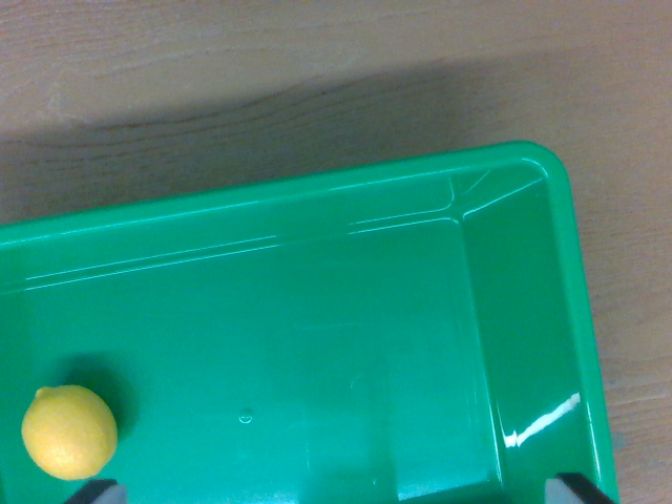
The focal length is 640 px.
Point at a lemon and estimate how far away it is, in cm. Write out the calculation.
Pixel: (68, 429)
Endpoints: (69, 385), (69, 479)
Apparent size = 479 − 385 = 94 px
Real size ≈ 5.8 cm
Distance from the camera = focal length × real size ÷ apparent size = 640 × 5.8 ÷ 94 = 39.5 cm
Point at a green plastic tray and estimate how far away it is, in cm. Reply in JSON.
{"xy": [362, 335], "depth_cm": 45.3}
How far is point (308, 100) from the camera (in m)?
0.448
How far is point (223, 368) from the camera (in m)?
0.452
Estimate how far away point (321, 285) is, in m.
0.451
